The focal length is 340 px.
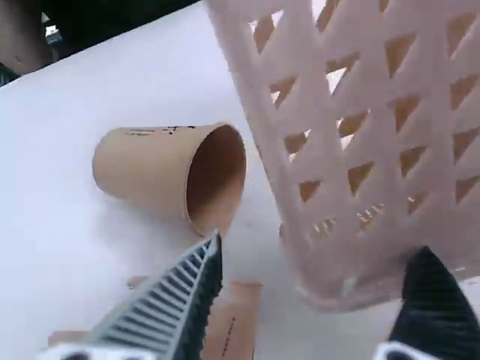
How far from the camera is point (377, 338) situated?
0.157 metres

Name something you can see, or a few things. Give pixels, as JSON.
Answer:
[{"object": "paper cup", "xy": [173, 169]}]

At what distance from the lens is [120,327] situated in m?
0.080

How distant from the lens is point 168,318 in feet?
0.281

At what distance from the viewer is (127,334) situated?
79 millimetres

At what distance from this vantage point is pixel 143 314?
0.277 feet
